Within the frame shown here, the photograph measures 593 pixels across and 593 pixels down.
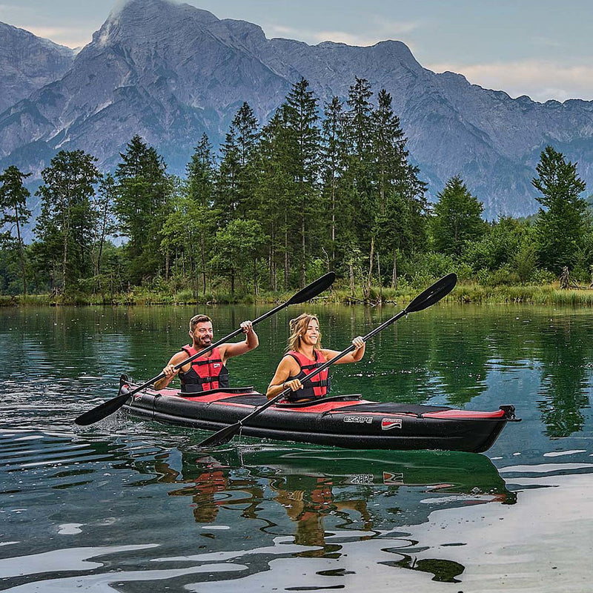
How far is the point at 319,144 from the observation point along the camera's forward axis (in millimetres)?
55406

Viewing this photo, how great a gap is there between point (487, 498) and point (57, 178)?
57958 mm

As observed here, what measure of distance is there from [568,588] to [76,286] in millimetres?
53166

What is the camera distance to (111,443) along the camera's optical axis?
866 centimetres

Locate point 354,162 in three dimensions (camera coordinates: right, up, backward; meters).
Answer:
(4.29, 9.86, -55.38)

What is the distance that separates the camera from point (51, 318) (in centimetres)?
3500

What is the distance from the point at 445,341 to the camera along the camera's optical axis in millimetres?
19203

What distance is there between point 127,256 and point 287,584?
59.6 metres

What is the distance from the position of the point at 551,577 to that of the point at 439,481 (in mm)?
2293

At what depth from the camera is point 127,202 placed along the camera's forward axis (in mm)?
61688

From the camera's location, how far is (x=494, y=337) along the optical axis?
1953cm

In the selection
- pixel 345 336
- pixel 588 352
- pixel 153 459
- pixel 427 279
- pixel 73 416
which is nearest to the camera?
pixel 153 459

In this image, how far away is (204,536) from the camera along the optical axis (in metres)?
5.36

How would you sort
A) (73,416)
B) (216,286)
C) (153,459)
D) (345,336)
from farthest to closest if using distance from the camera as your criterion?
(216,286)
(345,336)
(73,416)
(153,459)

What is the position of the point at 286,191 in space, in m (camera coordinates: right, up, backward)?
(-0.68, 7.12, -51.00)

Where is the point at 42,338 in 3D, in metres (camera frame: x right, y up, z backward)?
(-7.85, -1.30, -23.23)

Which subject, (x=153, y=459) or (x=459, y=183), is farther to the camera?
(x=459, y=183)

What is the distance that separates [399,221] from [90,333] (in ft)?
87.1

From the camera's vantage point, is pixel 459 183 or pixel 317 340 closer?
pixel 317 340

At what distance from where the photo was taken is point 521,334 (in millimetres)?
20141

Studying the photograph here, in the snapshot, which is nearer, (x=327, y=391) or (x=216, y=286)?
(x=327, y=391)

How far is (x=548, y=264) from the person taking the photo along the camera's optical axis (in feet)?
158

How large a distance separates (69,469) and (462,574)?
14.3 ft
